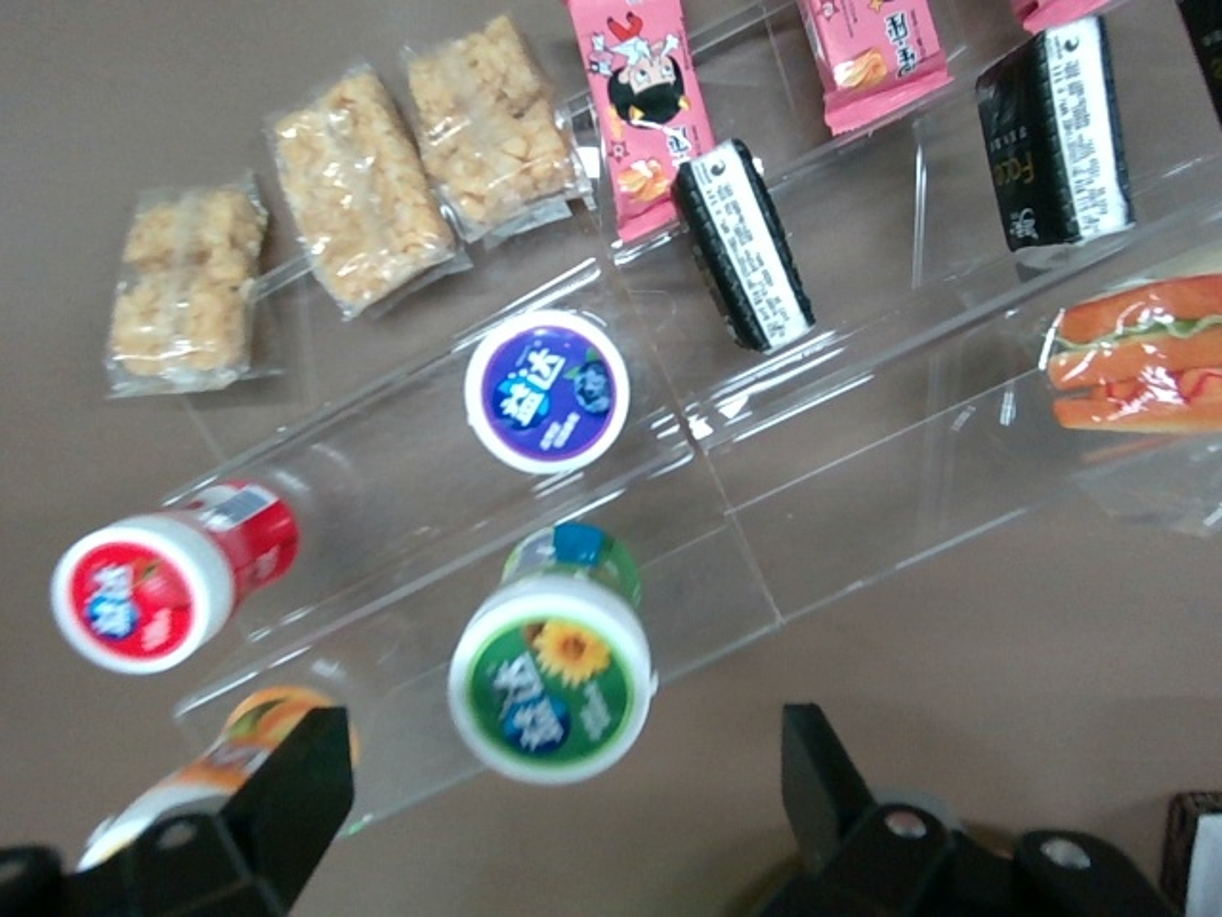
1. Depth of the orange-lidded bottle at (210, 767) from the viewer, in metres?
roughly 0.231 m
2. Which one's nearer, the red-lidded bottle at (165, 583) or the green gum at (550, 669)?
the green gum
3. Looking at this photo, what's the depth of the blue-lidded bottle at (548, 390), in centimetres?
roughly 24.4 cm
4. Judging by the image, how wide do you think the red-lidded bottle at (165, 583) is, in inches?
roughly 2.0 in
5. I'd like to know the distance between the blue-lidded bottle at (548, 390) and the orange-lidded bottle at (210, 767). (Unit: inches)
roughly 6.3 in
